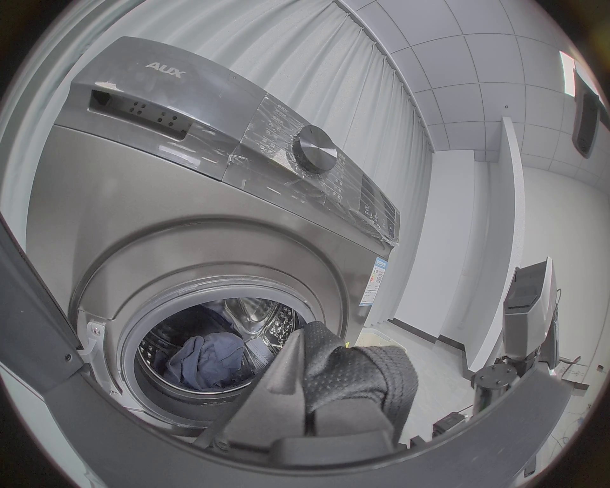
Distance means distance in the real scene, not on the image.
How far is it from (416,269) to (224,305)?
251.5cm

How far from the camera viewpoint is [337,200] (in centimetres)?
21.8

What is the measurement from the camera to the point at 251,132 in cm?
13.9

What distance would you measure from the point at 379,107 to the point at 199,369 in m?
1.966

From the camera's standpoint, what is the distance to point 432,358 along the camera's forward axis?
1.199 m

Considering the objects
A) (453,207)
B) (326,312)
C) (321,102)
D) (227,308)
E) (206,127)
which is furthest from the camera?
(453,207)

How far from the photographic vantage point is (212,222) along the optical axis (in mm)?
151

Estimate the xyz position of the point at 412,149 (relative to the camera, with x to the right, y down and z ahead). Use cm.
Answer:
(133.8, -115.8, 164.0)

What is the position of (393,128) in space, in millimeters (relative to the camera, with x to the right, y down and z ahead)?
(879, -1136, 1302)

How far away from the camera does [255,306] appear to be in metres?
0.542

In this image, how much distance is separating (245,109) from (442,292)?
8.629 feet

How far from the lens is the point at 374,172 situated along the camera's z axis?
1.210m

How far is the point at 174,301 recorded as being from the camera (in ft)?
0.444

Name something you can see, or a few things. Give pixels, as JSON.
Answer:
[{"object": "bunched cloth", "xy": [362, 375]}]

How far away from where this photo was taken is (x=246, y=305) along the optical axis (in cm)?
51.1

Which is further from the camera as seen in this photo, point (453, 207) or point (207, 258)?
point (453, 207)

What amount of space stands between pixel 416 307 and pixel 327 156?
255.9 cm

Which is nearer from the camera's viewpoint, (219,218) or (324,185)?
(219,218)
